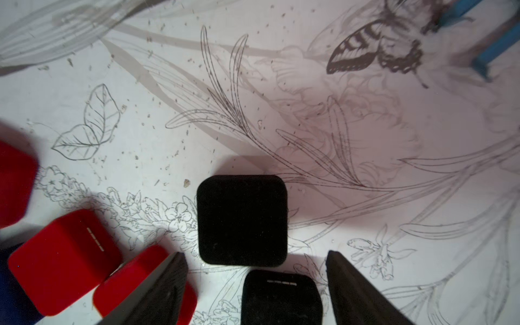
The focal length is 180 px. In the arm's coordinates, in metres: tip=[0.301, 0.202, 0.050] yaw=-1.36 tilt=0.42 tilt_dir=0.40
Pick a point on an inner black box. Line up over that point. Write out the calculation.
Inner black box: pixel (281, 298)
Going straight down, the gripper lands at: (259, 240)
Offset right in the picture ≈ 0.016 m
Offset up in the picture ≈ -0.037 m
Picture right, in the arm's axes = (cos(yaw), sin(yaw)) = (cos(-1.36), sin(-1.36)) = (0.209, -0.978)
Picture up, in the arm's axes = (-sin(yaw), cos(yaw)) = (0.978, 0.209)
Move = offset right × picture right + offset up × picture up = 0.016 × (0.209, -0.978) + (-0.037) × (0.978, 0.209) = (-0.033, -0.023) m
Goal = tip + move = (0.301, 0.202) + (-0.033, -0.023) = (0.268, 0.179) m
Distance to move = √((-0.033)² + (-0.023)²) = 0.040 m
Already lined up (within 0.02 m)? 0.040 ≥ 0.02, so no
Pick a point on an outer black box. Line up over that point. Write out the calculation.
Outer black box: pixel (241, 220)
Going straight down, the gripper lands at: (259, 240)
Offset right in the picture ≈ -0.011 m
Offset up in the picture ≈ 0.012 m
Picture right, in the arm's axes = (cos(yaw), sin(yaw)) = (cos(-1.36), sin(-1.36)) = (0.209, -0.978)
Picture up, in the arm's axes = (-sin(yaw), cos(yaw)) = (0.978, 0.209)
Move = offset right × picture right + offset up × picture up = -0.011 × (0.209, -0.978) + 0.012 × (0.978, 0.209) = (0.009, 0.013) m
Goal = tip + move = (0.301, 0.202) + (0.009, 0.013) = (0.310, 0.215) m
Distance to move = √(0.009² + 0.013²) = 0.016 m
Already lined up (within 0.02 m)? 0.016 < 0.02, so yes
